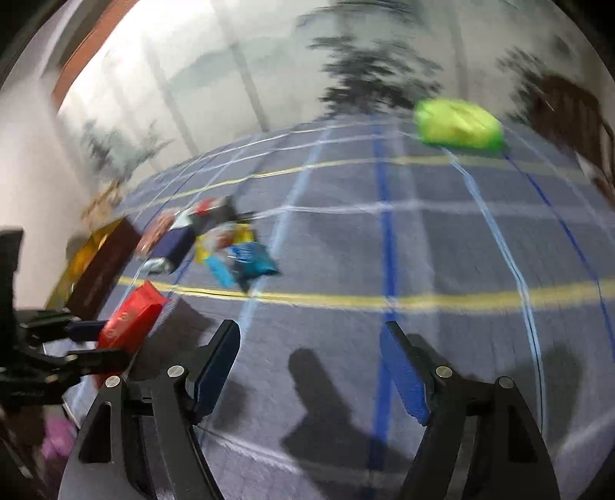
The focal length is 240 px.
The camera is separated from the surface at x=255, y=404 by 12.2 cm.
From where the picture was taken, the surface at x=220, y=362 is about 8.4 cm away.
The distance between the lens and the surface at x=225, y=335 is 9.3 cm.
